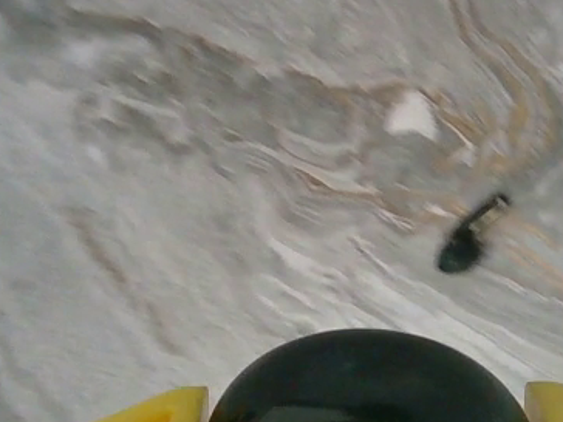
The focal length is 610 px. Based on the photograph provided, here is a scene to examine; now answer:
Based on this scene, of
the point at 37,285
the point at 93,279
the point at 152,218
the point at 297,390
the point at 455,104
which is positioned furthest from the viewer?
the point at 37,285

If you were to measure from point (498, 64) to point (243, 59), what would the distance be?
124mm

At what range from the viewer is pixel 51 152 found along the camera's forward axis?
0.385 meters

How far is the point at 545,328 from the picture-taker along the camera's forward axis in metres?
0.188

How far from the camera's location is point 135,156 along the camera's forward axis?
33.2 centimetres

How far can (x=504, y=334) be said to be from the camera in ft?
0.647

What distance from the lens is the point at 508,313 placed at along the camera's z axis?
197 mm

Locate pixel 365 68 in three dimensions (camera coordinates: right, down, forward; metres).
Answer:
(0.034, -0.057, 0.237)

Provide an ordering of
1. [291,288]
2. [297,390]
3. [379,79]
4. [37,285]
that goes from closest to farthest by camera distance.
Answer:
[297,390] < [379,79] < [291,288] < [37,285]

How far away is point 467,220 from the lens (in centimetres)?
20.5

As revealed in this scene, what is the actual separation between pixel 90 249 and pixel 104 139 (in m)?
0.062

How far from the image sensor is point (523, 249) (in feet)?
0.636

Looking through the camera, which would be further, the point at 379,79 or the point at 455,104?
the point at 379,79

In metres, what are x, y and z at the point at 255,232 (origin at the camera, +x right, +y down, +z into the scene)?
(-0.011, 0.009, 0.273)

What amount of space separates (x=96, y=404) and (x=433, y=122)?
244 millimetres

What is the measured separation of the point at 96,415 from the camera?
34.6 cm

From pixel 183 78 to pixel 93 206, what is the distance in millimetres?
96

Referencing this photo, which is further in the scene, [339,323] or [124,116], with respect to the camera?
[124,116]

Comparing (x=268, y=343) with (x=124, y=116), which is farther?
(x=124, y=116)

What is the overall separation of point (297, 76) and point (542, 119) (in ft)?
0.358

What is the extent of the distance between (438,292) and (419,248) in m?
0.018

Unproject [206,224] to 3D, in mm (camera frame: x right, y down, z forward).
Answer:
(-35, 6, 294)

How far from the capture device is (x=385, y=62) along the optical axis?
0.758 feet
